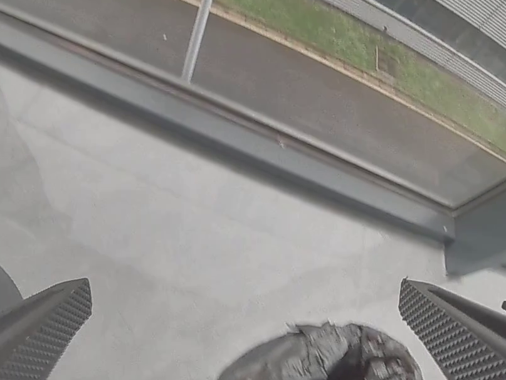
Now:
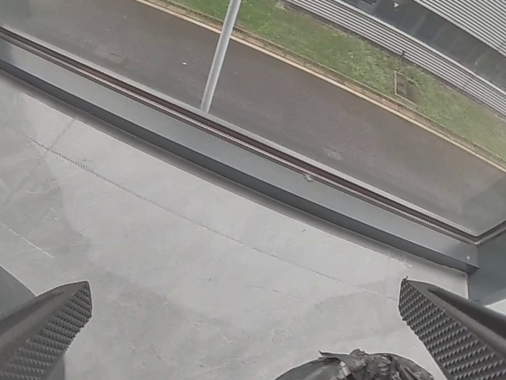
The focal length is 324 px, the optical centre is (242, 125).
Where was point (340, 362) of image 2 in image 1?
[309, 335]
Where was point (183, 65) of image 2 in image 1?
[161, 36]
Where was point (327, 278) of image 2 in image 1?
[301, 252]
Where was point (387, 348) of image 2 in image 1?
[361, 320]
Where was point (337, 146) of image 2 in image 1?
[313, 120]
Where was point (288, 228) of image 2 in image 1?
[263, 201]
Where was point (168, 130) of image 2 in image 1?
[143, 102]
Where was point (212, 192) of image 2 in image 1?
[186, 164]
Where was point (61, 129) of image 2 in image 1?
[34, 100]
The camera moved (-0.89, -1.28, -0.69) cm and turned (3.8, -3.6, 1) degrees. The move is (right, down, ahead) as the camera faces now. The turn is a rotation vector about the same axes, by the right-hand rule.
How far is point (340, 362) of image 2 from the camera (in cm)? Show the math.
In image 1: (309, 335)
Lens distortion: too large to triangulate
Depth ~ 31.9 cm
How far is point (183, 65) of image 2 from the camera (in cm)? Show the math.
In image 1: (161, 36)
Lens distortion: small
With the camera's turn undone = (161, 36) rotated by (-3.8, 3.6, -1) degrees = (182, 61)
Shift in y = 61 - 65 = -4 px, too small to triangulate
Depth ~ 64.3 cm
